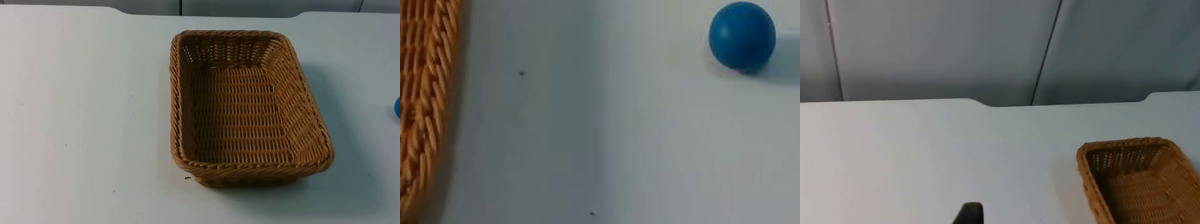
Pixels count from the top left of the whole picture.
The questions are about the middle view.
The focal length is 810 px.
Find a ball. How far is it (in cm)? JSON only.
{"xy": [742, 34], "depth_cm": 48.8}
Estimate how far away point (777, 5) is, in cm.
56.0
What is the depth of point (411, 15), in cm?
54.6
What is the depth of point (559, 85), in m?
0.516
